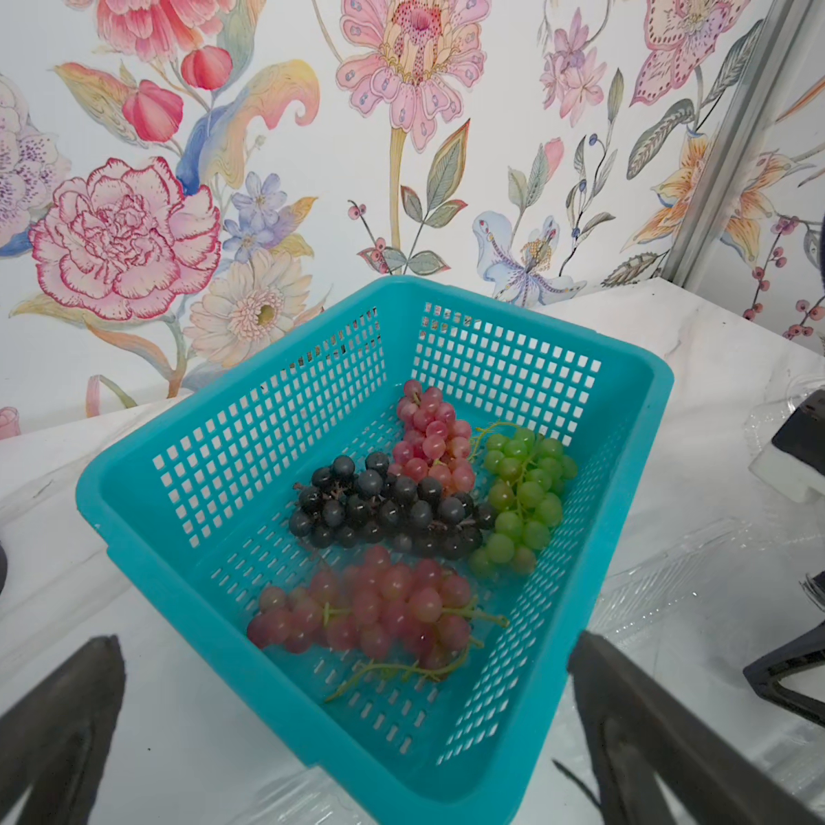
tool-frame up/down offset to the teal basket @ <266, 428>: Down: 0.093 metres.
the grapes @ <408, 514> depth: 0.335 metres.
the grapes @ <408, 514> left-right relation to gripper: Right.
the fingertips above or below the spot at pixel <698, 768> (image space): Above.
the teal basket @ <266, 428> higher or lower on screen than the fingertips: Higher.
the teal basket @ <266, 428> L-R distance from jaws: Left: 0.065 metres.
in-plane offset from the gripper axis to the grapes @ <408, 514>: Right: 0.043 metres, down: 0.131 metres.
